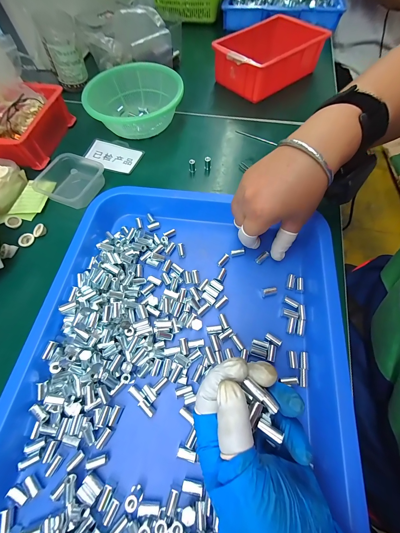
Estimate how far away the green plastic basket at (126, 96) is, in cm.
38.2
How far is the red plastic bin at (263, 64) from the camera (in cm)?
43.8
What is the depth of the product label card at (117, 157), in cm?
36.6
